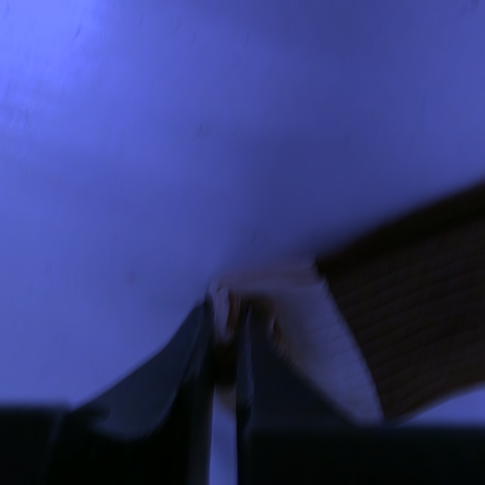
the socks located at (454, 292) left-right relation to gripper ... Right
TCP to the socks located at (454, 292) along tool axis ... 0.3 inches
